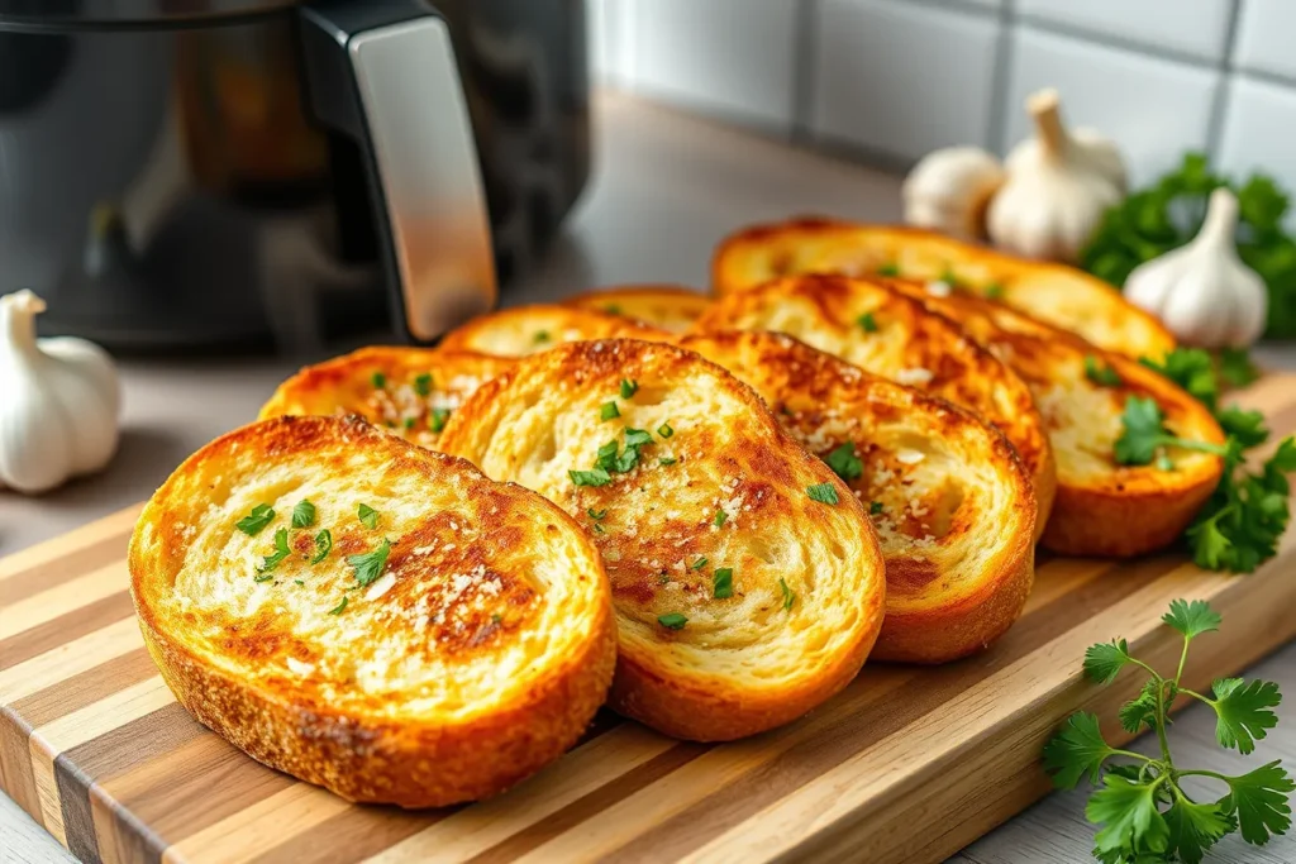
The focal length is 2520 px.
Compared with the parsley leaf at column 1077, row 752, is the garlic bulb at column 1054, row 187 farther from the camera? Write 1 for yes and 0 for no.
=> 1
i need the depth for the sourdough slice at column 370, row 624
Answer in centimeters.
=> 60.6cm, roughly.
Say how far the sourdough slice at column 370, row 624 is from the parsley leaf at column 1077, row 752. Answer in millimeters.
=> Estimated: 178mm.
